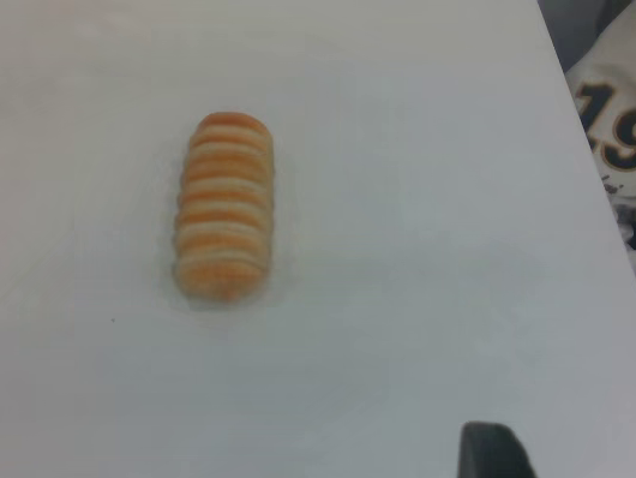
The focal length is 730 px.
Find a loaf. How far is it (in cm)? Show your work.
Location: (223, 204)
Edge pixels: (177, 205), (273, 209)
Size in pixels = sqrt((273 - 177)**2 + (209 - 205)**2) = 96 px
Real size ~ 6.3 cm
Depth = focal length * real size / size in pixels = 730 * 6.3 / 96 = 47.9 cm
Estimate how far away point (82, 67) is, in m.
0.569
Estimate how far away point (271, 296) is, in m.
0.480
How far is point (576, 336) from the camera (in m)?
0.480
